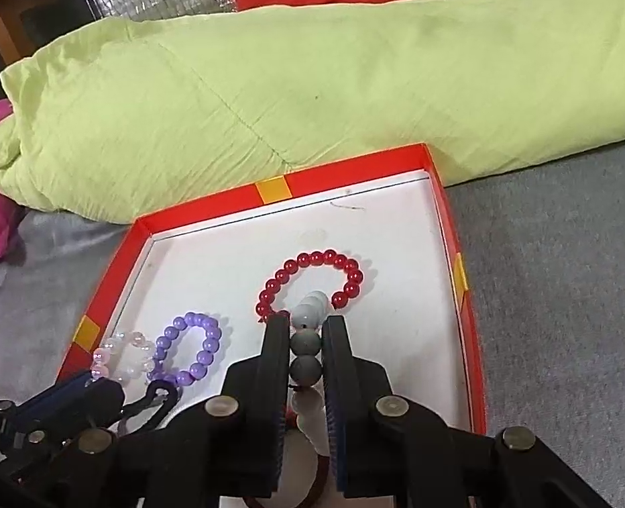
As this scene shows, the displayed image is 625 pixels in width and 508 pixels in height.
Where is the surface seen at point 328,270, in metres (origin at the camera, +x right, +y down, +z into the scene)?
(0.011, 0.011, 0.267)

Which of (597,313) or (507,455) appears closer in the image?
(507,455)

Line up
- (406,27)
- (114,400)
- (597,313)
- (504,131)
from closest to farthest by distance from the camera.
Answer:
(114,400), (597,313), (504,131), (406,27)

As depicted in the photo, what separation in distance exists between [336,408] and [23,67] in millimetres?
573

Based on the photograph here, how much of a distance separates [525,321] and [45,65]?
1.908 ft

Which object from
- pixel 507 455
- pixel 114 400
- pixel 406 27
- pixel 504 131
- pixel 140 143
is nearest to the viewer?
pixel 507 455

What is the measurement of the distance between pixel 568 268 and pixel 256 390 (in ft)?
0.668

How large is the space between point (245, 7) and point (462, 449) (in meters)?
0.883

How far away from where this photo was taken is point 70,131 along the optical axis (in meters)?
0.345

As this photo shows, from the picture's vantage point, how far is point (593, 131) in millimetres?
246

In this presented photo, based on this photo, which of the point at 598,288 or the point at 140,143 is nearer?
the point at 598,288

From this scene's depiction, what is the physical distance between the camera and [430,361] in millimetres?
197

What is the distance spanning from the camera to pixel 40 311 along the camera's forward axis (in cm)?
38.0

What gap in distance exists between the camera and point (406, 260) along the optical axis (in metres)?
0.249

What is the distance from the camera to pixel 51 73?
1.348 ft

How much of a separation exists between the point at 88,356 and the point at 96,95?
0.801ft

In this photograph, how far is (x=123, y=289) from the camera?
0.329 metres

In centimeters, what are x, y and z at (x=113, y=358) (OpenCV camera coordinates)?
(-14.6, 8.0, 27.5)

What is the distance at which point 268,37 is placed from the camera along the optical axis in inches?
12.25

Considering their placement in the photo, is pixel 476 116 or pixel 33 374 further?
pixel 33 374

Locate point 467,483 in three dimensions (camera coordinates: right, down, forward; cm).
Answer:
(3.0, 4.6, 6.8)

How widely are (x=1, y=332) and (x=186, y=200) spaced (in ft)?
0.962

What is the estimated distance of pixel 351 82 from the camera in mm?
287
